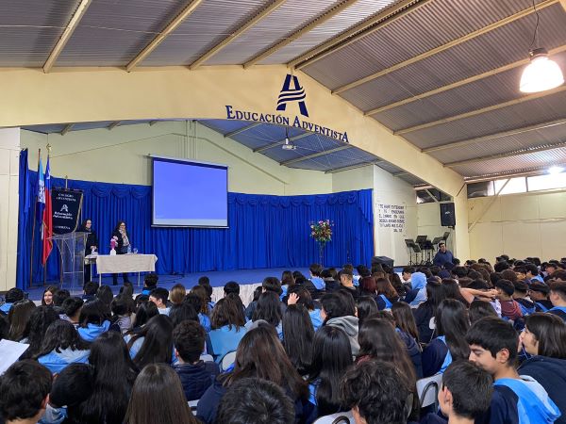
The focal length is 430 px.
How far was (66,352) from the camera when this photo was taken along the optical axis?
7.04 ft

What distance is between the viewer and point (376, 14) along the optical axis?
22.6 feet

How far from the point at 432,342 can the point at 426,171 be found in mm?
10084

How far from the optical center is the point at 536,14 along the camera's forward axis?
6.65m

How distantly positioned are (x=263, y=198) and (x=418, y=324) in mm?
11117

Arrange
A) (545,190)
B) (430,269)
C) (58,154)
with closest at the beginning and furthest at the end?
1. (430,269)
2. (58,154)
3. (545,190)

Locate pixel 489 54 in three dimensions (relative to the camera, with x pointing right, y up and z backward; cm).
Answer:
(368, 282, -766)

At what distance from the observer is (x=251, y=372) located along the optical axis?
1779 millimetres

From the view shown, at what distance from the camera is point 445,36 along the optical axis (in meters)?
7.32

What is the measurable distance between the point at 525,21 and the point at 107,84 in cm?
666

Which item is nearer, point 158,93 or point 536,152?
point 158,93

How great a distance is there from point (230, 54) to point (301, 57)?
5.47 ft

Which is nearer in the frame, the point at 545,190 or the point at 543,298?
the point at 543,298

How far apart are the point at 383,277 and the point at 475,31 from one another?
486 centimetres

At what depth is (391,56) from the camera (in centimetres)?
809

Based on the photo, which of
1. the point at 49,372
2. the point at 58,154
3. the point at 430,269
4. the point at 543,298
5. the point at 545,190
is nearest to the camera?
the point at 49,372

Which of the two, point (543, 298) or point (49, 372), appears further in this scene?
point (543, 298)

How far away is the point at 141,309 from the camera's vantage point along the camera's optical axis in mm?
3119

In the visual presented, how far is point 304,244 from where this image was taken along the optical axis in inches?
593

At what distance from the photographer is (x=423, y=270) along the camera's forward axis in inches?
240

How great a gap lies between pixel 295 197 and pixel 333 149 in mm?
2976

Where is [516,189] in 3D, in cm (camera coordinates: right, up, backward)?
(706, 67, -1297)

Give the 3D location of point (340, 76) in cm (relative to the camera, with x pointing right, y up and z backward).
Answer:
(121, 287, -910)
